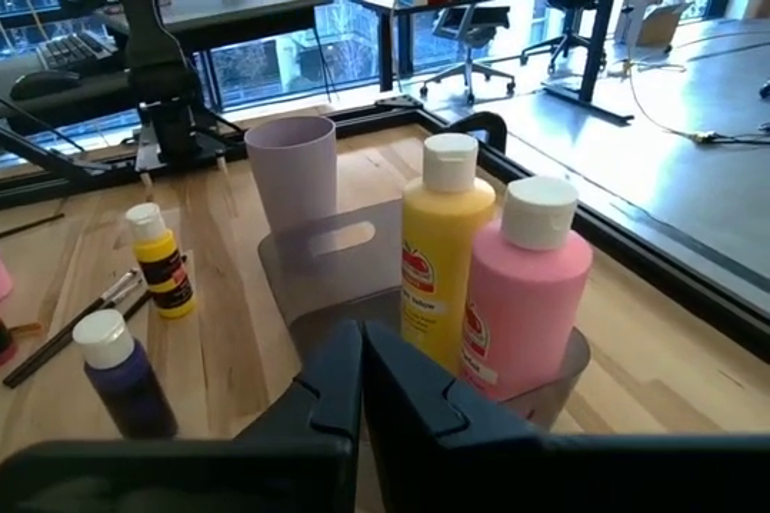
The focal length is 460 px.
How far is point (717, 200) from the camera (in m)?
2.00
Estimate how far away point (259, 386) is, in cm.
33.3
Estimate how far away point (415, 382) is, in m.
0.07
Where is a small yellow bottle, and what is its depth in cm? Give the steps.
Position in the image: (159, 257)
Opposite edges: (140, 205), (179, 316)
Apparent size = √((179 - 140)² + (316 - 205)²) = 118 px
Physical size ≈ 10.1 cm
Depth = focal length · physical size / apparent size = 460 · 10.1 / 118 = 39.4 cm
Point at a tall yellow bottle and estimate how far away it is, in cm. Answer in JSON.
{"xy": [447, 199], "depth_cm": 23.8}
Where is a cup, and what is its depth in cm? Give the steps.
Position in the image: (292, 152)
Opposite edges: (256, 181), (336, 159)
Apparent size = √((336 - 256)² + (181 - 159)²) = 83 px
Physical size ≈ 6.8 cm
Depth = focal length · physical size / apparent size = 460 · 6.8 / 83 = 37.7 cm
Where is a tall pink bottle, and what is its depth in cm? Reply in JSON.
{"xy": [530, 255], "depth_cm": 19.1}
